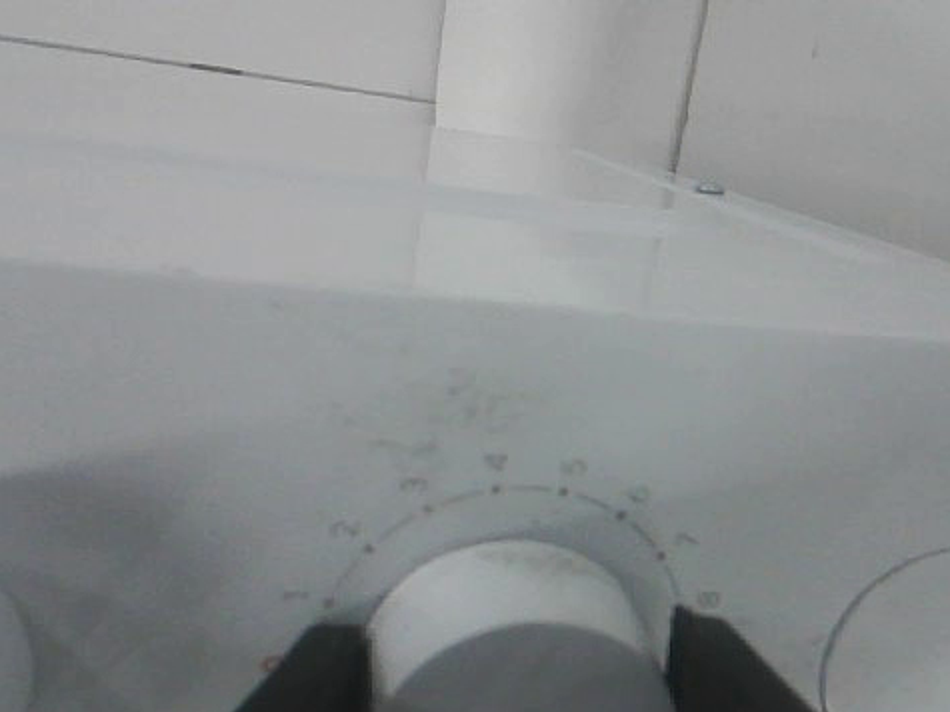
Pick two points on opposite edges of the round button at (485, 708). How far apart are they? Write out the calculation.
Real span ~ 3.3 cm
Opposite edges: (375, 708), (673, 708)
Span in pixels = 673 - 375 = 298 px
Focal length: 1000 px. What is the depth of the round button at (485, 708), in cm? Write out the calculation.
Distance from the camera = focal length * real span / span in pixels = 1000 * 3.3 / 298 = 11.1 cm
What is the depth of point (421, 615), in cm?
11.1
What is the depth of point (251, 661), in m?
0.121
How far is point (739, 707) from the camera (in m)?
0.095
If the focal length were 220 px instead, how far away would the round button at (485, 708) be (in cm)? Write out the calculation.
Distance from the camera = focal length * real span / span in pixels = 220 * 3.3 / 298 = 2.4 cm
